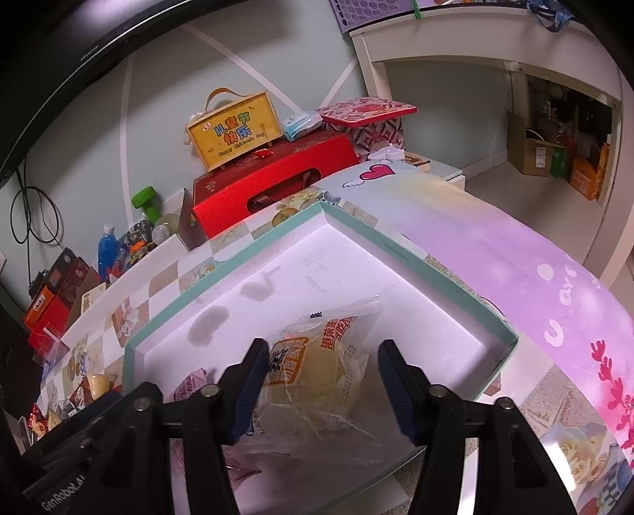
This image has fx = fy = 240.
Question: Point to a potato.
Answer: I can't tell, because I don't see any potato.

Question: The pink packet is less than 200mm from camera, true? True or false?
Answer: true

Question: Between the spot at (279, 180) and the spot at (325, 241), how far is it? (Unit: mm)
Answer: about 233mm

